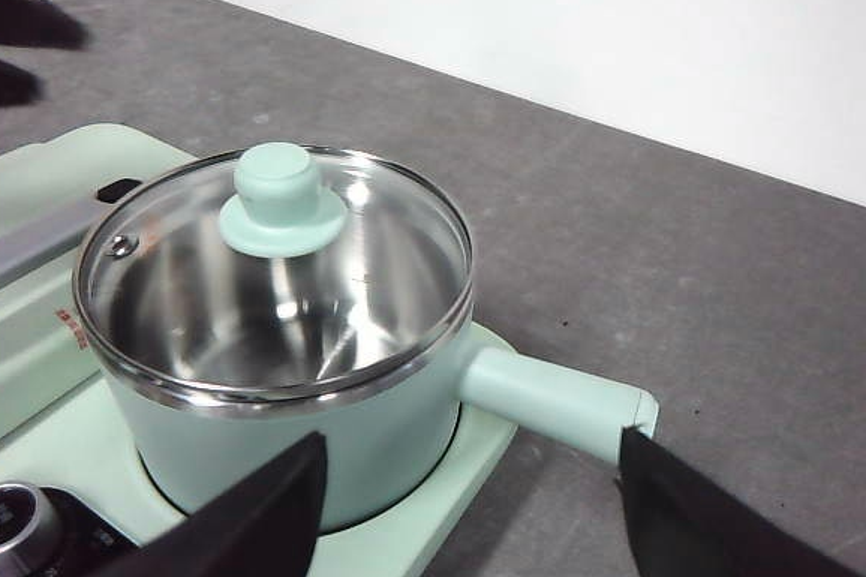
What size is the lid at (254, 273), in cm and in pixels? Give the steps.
Real size ≈ 15.3 cm
Opposite edges: (76, 288), (471, 255)
Apparent size = √((471 - 76)² + (288 - 255)²) = 396 px
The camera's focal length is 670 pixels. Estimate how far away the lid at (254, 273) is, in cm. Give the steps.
Distance = focal length × real size / apparent size = 670 × 15.3 / 396 = 25.9 cm
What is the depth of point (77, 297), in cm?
25.1
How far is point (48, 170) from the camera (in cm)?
41.4
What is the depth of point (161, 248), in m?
0.276
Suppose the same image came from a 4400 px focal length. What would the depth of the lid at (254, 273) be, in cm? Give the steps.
Distance = focal length × real size / apparent size = 4400 × 15.3 / 396 = 170.0 cm
